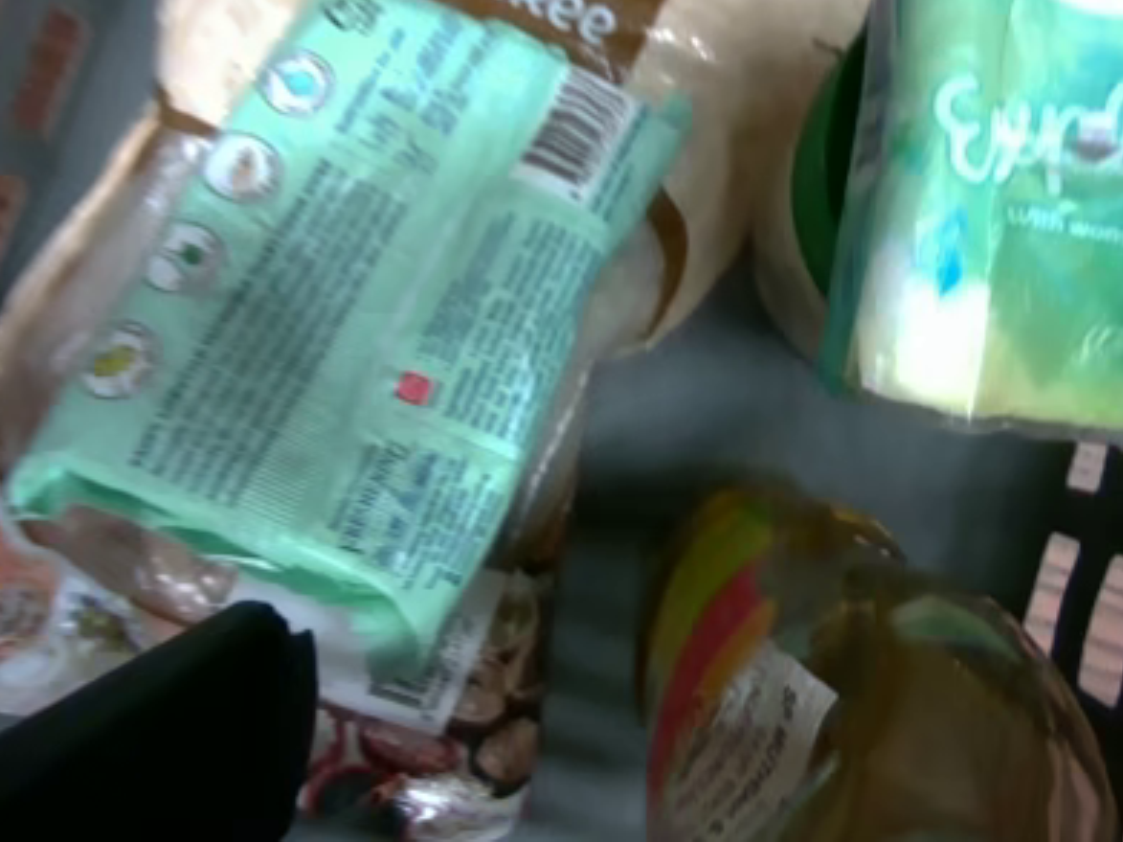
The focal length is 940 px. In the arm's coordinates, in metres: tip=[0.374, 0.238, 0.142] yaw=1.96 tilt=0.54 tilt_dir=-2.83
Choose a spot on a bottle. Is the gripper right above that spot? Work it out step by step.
Bottle: pixel (860, 708)
Going straight down, the gripper lands at: (666, 518)
Error right in the picture ~ 0.016 m
Error up in the picture ~ -0.005 m
Picture right, in the arm's axes = (cos(yaw), sin(yaw)) = (cos(1.96), sin(1.96)) = (-0.379, 0.925)
Picture up, in the arm's axes = (-sin(yaw), cos(yaw)) = (-0.925, -0.379)
Move = error right * picture right + error up * picture up = 0.016 * (-0.379, 0.925) + (-0.005) * (-0.925, -0.379) = (-0.001, 0.017) m
Goal = tip + move = (0.374, 0.238) + (-0.001, 0.017) = (0.373, 0.255) m
Distance to move = sqrt((-0.001)**2 + 0.017**2) = 0.017 m
Lined up (within 0.02 m)? 0.017 < 0.02, so yes
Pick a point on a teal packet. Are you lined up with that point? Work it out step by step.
Teal packet: pixel (294, 415)
Going straight down, the gripper lands at: (666, 518)
Error right in the picture ~ -0.064 m
Error up in the picture ~ 0.024 m
Picture right, in the arm's axes = (cos(yaw), sin(yaw)) = (cos(1.96), sin(1.96)) = (-0.379, 0.925)
Picture up, in the arm's axes = (-sin(yaw), cos(yaw)) = (-0.925, -0.379)
Move = error right * picture right + error up * picture up = -0.064 * (-0.379, 0.925) + 0.024 * (-0.925, -0.379) = (0.002, -0.068) m
Goal = tip + move = (0.374, 0.238) + (0.002, -0.068) = (0.376, 0.170) m
Distance to move = sqrt(0.002**2 + (-0.068)**2) = 0.068 m
Lined up (within 0.02 m)? 0.068 >= 0.02, so no
